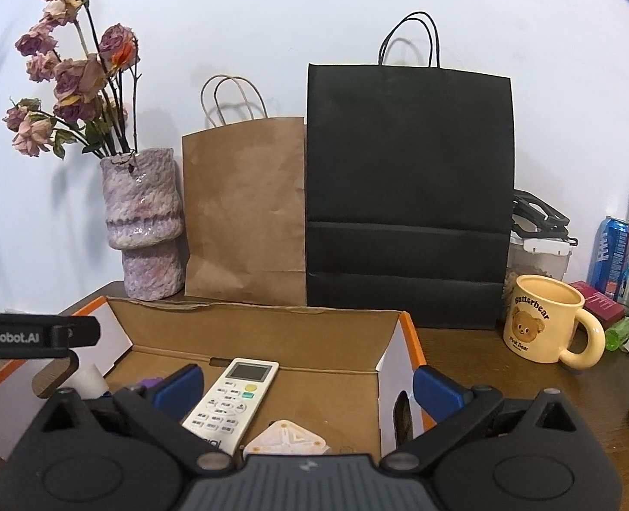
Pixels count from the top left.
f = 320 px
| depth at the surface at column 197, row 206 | 47.2 cm |
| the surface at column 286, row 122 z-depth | 41.4 cm |
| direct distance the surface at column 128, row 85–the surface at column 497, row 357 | 71.6 cm |
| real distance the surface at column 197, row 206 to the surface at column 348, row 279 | 26.0 cm |
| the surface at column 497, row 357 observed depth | 30.9 cm |
